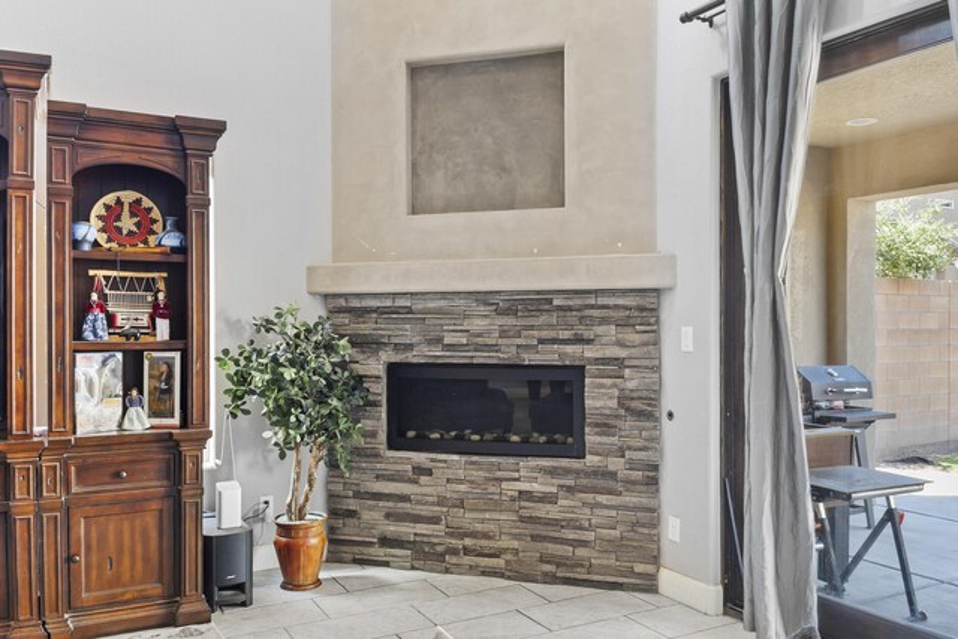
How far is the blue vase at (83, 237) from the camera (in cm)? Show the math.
Edges: (84, 221), (84, 251)
True size ≈ 13.1 cm
Size in the image = 251 - 221 = 30 px
Focal length ≈ 810 px
Depth = focal length * true size / size in the image = 810 * 13.1 / 30 = 353.7 cm
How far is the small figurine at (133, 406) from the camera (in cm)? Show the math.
Edges: (135, 386), (135, 431)
True size ≈ 19.7 cm
Size in the image = 431 - 386 = 45 px
Depth = focal length * true size / size in the image = 810 * 19.7 / 45 = 354.6 cm
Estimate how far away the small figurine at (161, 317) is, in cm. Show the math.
Edges: (159, 288), (159, 340)
True size ≈ 23.9 cm
Size in the image = 340 - 288 = 52 px
Depth = focal length * true size / size in the image = 810 * 23.9 / 52 = 372.3 cm
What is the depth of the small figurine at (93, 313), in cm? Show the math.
Edges: (95, 290), (94, 341)
True size ≈ 22.2 cm
Size in the image = sqrt((95 - 94)^2 + (341 - 290)^2) = 51 px
Depth = focal length * true size / size in the image = 810 * 22.2 / 51 = 352.6 cm
